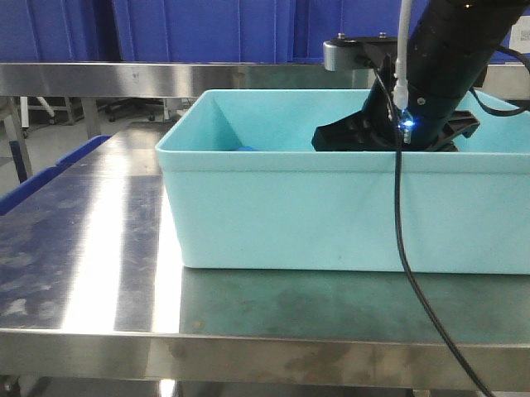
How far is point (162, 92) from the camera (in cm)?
72.5
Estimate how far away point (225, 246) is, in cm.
31.0
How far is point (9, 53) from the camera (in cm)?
77.6
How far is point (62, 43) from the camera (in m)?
0.76
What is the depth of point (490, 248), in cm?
30.2
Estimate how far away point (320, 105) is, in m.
0.49
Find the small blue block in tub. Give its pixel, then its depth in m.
(243, 147), 0.514 m
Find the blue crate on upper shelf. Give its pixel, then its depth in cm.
(146, 31), 77.1 cm
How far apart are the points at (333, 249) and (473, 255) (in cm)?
10.5
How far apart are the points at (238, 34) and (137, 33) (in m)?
0.19
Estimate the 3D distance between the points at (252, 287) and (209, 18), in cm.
60.2
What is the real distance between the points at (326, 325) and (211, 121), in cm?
28.4
